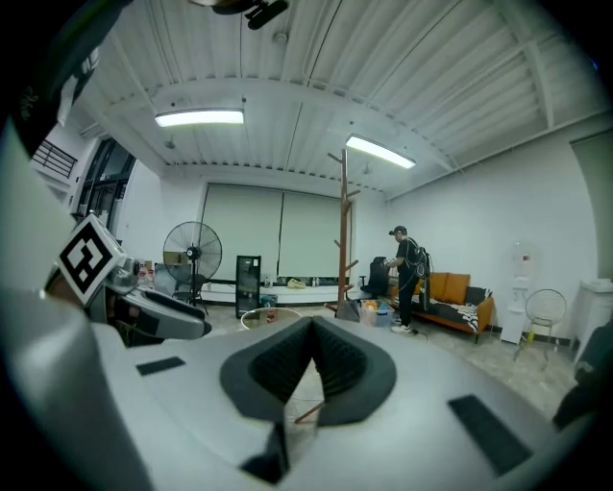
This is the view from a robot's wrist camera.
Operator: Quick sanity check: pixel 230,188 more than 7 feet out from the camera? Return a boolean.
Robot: true
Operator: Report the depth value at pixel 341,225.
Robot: 2.5 feet
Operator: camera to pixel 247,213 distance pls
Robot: 10.1 feet
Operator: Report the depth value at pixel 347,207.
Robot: 2.3 feet
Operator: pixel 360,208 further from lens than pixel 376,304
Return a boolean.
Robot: true
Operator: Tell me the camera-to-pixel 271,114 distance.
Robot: 5.1 feet
